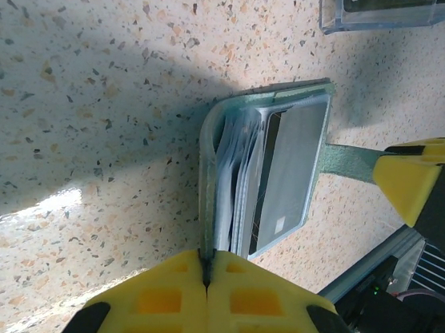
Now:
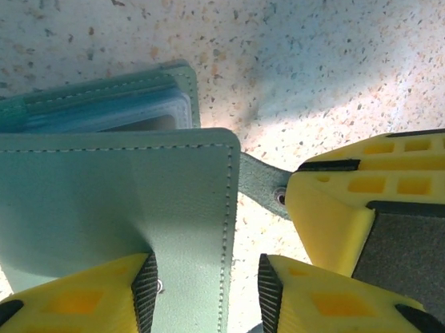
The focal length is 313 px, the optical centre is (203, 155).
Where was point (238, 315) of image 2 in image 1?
hidden
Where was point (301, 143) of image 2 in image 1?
hidden
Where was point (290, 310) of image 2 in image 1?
on the gripper
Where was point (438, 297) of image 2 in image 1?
out of view
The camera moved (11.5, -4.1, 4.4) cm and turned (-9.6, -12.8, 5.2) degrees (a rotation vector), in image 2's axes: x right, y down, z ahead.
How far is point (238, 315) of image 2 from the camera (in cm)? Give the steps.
In image 1: hidden, so can't triangulate
Depth: about 21.2 cm
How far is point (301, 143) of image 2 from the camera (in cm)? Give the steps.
In image 1: hidden, so can't triangulate
Depth: about 17.0 cm
